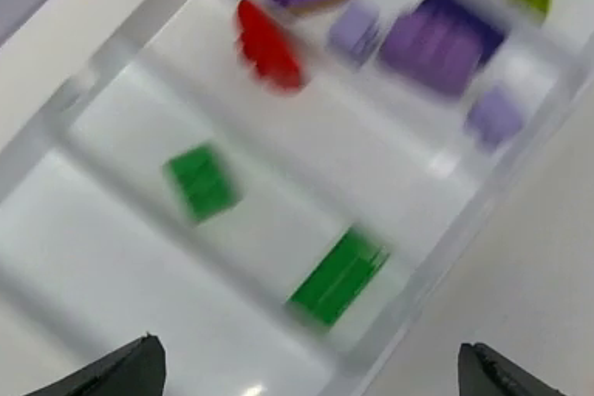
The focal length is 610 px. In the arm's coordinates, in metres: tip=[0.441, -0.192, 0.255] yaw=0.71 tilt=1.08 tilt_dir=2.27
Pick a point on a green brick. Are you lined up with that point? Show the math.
Green brick: pixel (197, 172)
Spot straight below the gripper: (316, 385)
Error right in the picture ~ -0.079 m
Error up in the picture ~ 0.132 m
Picture right, in the arm's axes = (cos(yaw), sin(yaw)) = (cos(0.71), sin(0.71)) = (0.758, 0.652)
Picture up, in the arm's axes = (-sin(yaw), cos(yaw)) = (-0.652, 0.758)
Move = error right * picture right + error up * picture up = -0.079 * (0.758, 0.652) + 0.132 * (-0.652, 0.758) = (-0.146, 0.049) m
Target = tip + move = (0.441, -0.192) + (-0.146, 0.049) = (0.295, -0.143) m
Length of the move = sqrt((-0.146)**2 + 0.049**2) = 0.154 m
Lined up (within 0.02 m)? 0.154 >= 0.02, so no
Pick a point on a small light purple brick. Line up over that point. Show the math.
Small light purple brick: pixel (355, 30)
Spot straight below the gripper: (316, 385)
Error right in the picture ~ 0.020 m
Error up in the picture ~ 0.228 m
Picture right, in the arm's axes = (cos(yaw), sin(yaw)) = (cos(0.71), sin(0.71)) = (0.758, 0.652)
Picture up, in the arm's axes = (-sin(yaw), cos(yaw)) = (-0.652, 0.758)
Move = error right * picture right + error up * picture up = 0.020 * (0.758, 0.652) + 0.228 * (-0.652, 0.758) = (-0.133, 0.186) m
Target = tip + move = (0.441, -0.192) + (-0.133, 0.186) = (0.308, -0.006) m
Length of the move = sqrt((-0.133)**2 + 0.186**2) = 0.229 m
Already lined up (within 0.02 m)? 0.229 >= 0.02, so no
